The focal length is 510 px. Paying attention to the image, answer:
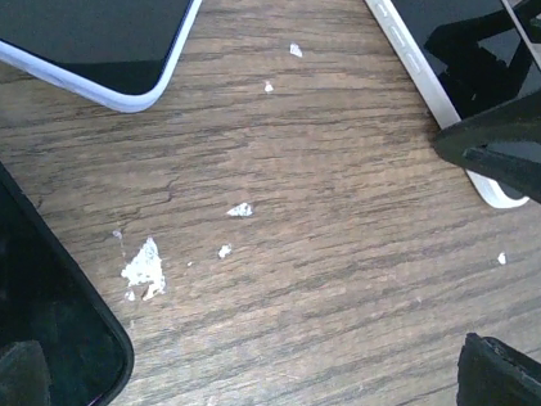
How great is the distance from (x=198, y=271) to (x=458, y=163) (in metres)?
0.134

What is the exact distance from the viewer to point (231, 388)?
0.187 meters

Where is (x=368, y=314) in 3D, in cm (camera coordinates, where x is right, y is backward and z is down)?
(4.1, -21.7, 4.7)

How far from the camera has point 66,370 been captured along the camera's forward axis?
154 mm

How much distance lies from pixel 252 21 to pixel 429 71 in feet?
0.286

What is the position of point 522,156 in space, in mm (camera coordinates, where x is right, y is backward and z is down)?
(116, -235, -22)

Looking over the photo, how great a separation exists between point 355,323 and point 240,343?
5.2cm

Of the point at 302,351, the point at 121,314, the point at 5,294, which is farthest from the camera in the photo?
the point at 302,351

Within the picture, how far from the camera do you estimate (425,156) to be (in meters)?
0.242

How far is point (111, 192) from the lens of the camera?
17.6 centimetres

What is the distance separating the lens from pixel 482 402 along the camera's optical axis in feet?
0.282

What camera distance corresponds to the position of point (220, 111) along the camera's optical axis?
19.8 centimetres

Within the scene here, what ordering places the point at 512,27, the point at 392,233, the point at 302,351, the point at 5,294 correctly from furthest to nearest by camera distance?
1. the point at 512,27
2. the point at 392,233
3. the point at 302,351
4. the point at 5,294

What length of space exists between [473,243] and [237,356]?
131 millimetres

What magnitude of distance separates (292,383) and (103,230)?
0.093 m

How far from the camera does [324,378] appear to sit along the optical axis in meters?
0.204

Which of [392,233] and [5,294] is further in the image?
[392,233]

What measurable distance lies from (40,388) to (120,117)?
4.41 inches

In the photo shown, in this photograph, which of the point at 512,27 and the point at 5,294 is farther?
the point at 512,27

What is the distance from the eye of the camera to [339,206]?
217 mm

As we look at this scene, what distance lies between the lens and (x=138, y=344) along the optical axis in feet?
0.571

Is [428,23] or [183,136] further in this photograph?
[428,23]

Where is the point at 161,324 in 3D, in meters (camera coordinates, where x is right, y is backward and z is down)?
(-0.039, -0.179, 0.043)
